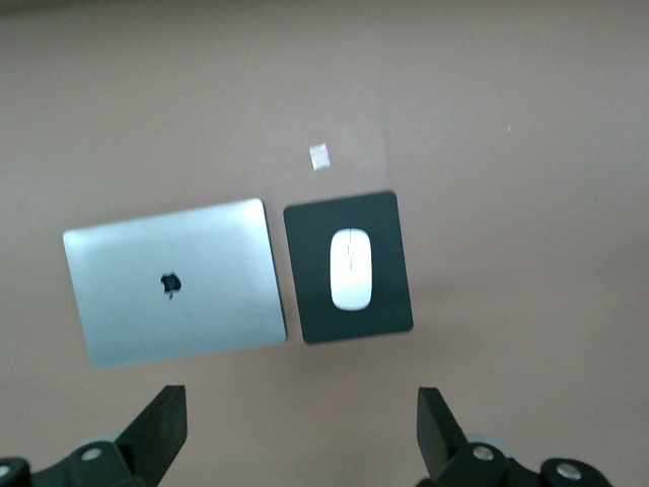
Operator: Which of these two is the bigger thing: the silver laptop, the white mouse? Reply in plain English.
Robot: my pick is the silver laptop
Operator: How broad is the silver laptop? Reply in plain English.
Robot: Looks like 21.1 cm.
Operator: how wide the white mouse is? Reply in plain English.
Robot: 5.7 cm wide.
Operator: Find the depth of the silver laptop. Reply in plain English.
Robot: I'd estimate 57.6 cm.
Operator: Estimate the true distance between the white mouse at pixel column 350, row 258 and the silver laptop at pixel column 174, row 284. Reply in plain English.
Robot: Around 26.0 cm, point to point.
